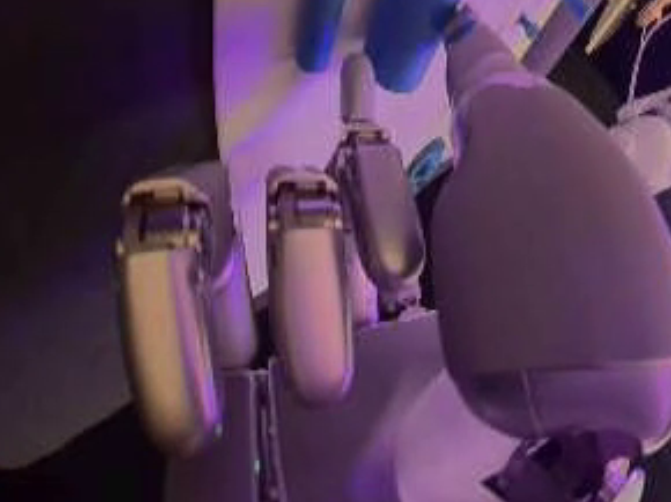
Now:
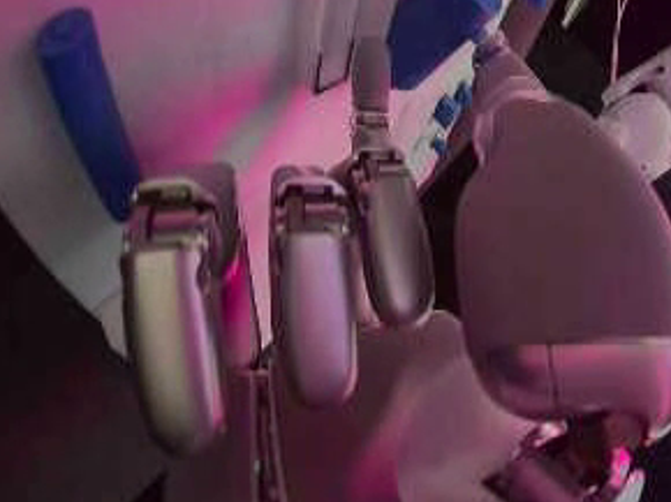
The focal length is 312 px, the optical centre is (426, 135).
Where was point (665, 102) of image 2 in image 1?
[670, 128]
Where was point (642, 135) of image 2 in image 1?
[646, 152]
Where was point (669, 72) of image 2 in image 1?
out of view
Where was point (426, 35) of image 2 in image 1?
moved
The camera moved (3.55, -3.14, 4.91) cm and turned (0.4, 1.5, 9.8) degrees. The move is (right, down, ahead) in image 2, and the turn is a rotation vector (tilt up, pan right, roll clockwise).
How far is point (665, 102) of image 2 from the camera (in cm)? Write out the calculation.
Same point in image 1: (670, 128)
Lens distortion: too large to triangulate
Depth ≈ 30.2 cm
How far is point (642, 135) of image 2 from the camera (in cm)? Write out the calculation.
Same point in image 1: (646, 152)
Lens distortion: too large to triangulate
Depth ≈ 29.8 cm
